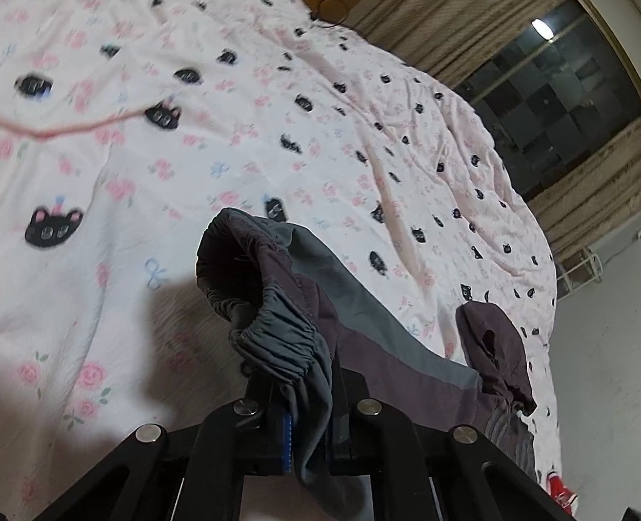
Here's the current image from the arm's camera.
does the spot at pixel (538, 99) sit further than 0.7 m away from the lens yes
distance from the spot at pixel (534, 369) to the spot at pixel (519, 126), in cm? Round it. 174
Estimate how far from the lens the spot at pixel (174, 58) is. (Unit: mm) 266
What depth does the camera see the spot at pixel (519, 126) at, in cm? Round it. 165
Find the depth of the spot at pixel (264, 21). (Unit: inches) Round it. 21
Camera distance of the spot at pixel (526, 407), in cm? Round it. 39
